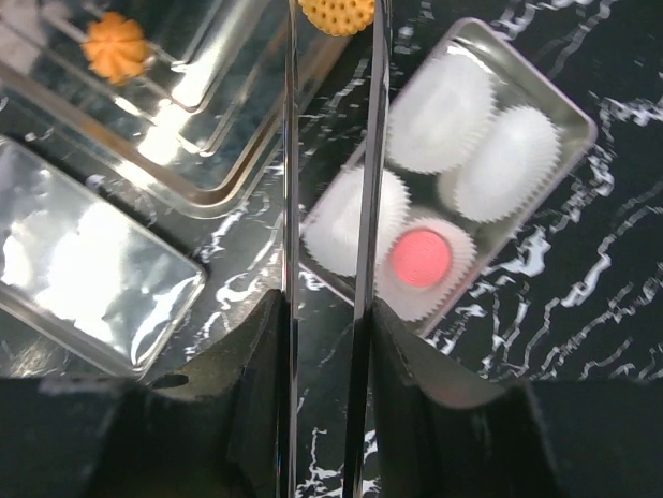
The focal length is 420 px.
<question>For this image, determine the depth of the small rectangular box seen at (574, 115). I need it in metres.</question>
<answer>It's about 0.268 meters away.</answer>
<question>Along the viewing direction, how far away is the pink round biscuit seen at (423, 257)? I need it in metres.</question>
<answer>About 0.323 meters.</answer>
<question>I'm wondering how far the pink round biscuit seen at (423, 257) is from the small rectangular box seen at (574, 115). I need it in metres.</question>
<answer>0.138 meters</answer>
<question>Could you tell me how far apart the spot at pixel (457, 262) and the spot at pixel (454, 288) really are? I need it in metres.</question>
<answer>It's about 0.026 meters.</answer>
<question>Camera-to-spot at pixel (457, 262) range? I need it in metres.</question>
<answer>Roughly 0.320 meters from the viewpoint.</answer>
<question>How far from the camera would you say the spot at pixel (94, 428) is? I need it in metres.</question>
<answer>I'd say 0.031 meters.</answer>
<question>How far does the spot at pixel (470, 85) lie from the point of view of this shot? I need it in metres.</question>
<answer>Looks like 0.279 meters.</answer>
